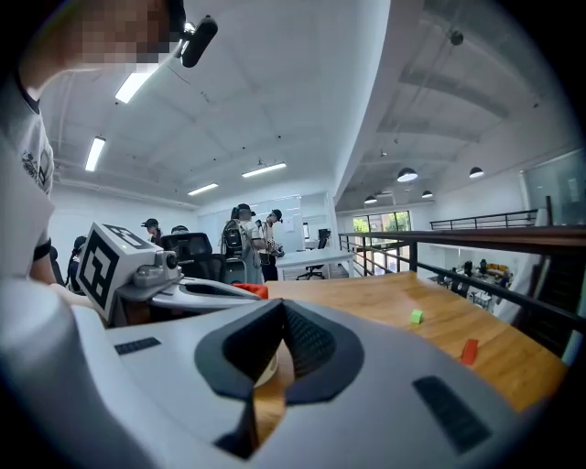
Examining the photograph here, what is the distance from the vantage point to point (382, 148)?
10.310ft

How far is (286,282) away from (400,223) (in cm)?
660.9

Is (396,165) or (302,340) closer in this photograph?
(302,340)

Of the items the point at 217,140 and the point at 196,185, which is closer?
the point at 217,140

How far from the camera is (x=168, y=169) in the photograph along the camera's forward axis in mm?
3374

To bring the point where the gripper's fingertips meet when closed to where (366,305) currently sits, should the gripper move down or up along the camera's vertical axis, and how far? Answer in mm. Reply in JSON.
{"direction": "down", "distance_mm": 235}

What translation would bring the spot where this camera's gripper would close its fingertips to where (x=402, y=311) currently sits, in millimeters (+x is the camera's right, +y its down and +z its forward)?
(419, 222, 254)

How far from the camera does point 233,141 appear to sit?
3.04 meters

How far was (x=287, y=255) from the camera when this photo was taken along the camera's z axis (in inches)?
91.77

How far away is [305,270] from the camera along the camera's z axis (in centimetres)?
361.7

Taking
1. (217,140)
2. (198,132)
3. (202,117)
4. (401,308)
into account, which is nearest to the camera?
(401,308)

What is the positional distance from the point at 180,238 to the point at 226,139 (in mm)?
3375

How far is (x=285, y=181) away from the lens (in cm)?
442.0

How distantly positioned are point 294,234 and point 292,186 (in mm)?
1589

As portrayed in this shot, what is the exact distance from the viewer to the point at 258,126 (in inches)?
106.72

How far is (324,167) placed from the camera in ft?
13.62

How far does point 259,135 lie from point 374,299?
150.46 inches

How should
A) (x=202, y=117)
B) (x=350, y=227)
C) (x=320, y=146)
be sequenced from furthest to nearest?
(x=350, y=227)
(x=320, y=146)
(x=202, y=117)

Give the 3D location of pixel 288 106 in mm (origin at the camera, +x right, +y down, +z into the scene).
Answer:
(78, -2595, 2235)

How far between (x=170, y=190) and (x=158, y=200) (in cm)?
53.0

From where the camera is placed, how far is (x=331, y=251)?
2.06 metres

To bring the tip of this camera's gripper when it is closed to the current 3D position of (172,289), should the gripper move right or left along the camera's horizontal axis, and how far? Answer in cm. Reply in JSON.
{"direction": "left", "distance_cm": 10.8}

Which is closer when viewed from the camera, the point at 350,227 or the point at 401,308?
the point at 401,308

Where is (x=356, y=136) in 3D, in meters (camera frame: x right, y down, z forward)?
(0.854, -1.157, 1.345)

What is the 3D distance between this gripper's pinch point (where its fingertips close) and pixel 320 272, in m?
3.29

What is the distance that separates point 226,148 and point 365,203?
5.54m

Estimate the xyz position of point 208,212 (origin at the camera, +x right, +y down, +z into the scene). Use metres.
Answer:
(-2.968, -0.838, 4.922)
